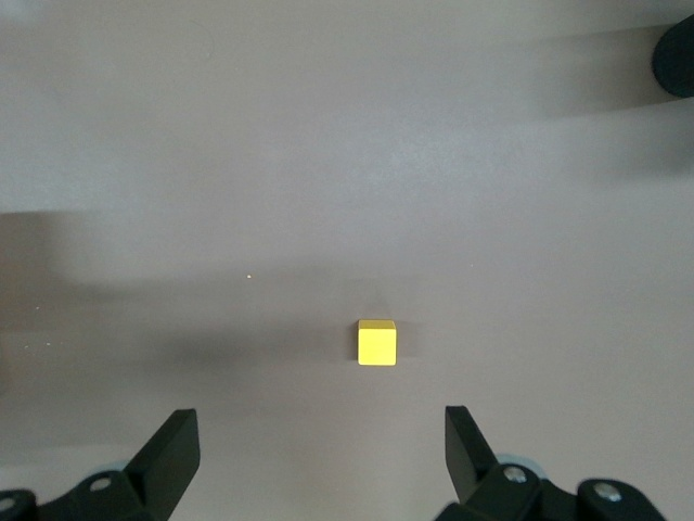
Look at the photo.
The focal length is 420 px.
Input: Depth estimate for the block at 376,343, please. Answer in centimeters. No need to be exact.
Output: About 54 cm.
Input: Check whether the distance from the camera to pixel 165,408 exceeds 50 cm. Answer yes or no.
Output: Yes.
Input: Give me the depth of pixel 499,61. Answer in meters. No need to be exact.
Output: About 0.54 m.
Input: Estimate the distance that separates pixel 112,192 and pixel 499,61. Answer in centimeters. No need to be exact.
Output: About 55 cm.
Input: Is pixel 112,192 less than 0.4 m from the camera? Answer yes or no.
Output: No.
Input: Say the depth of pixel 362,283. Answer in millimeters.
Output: About 583 mm.
